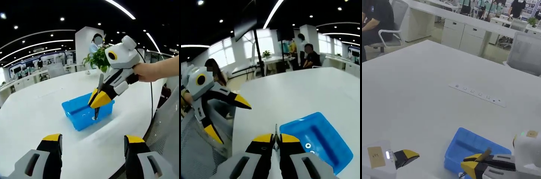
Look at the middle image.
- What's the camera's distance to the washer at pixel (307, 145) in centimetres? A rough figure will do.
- 15 cm
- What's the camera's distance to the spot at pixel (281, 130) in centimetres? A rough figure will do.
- 16 cm
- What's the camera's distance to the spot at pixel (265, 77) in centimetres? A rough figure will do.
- 69 cm
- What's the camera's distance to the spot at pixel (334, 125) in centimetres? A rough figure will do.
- 17 cm
